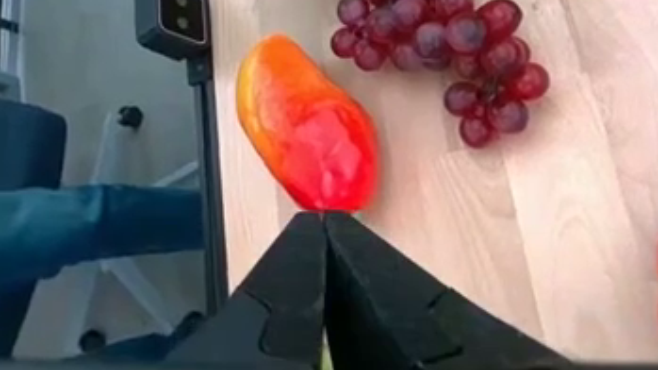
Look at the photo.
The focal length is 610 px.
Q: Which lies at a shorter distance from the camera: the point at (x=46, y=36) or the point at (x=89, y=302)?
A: The point at (x=89, y=302)
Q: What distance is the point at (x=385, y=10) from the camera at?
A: Approx. 0.3 meters
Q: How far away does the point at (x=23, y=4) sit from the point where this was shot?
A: Approx. 2.1 meters
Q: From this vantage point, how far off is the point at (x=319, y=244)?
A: Approx. 0.1 meters
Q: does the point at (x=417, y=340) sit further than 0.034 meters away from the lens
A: Yes
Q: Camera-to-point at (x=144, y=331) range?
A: Approx. 1.6 meters
